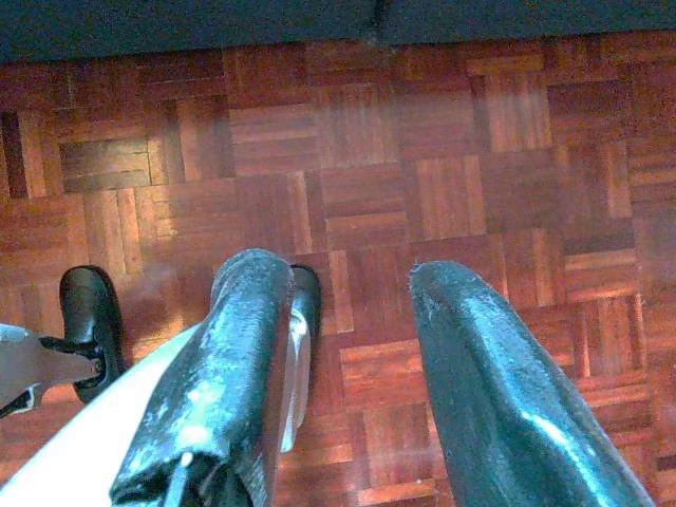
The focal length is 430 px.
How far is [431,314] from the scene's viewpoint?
0.281 feet

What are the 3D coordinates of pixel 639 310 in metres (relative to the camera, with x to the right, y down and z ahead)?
(0.506, 0.100, 0.694)

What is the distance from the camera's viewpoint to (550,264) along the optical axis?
2.247 feet

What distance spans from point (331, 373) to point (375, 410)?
9.4 cm

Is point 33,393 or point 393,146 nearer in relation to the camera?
point 33,393

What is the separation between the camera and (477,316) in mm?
69

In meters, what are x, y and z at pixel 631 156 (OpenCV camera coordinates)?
(0.482, -0.151, 0.681)

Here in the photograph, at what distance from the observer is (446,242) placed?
67.1 cm

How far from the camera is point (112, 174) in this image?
2.130ft

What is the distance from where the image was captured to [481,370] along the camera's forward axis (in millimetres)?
62

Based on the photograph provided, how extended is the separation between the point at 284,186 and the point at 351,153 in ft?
0.381

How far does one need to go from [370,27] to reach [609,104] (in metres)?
0.407

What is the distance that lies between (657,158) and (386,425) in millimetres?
617

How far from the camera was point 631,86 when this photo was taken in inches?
26.54

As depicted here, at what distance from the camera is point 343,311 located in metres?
0.671

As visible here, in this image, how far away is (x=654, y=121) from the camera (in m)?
0.677

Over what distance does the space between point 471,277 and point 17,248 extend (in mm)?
763

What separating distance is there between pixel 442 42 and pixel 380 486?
0.717 meters

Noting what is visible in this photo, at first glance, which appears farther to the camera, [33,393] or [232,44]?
[232,44]

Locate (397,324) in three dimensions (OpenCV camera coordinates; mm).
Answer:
(99, 120, 673)
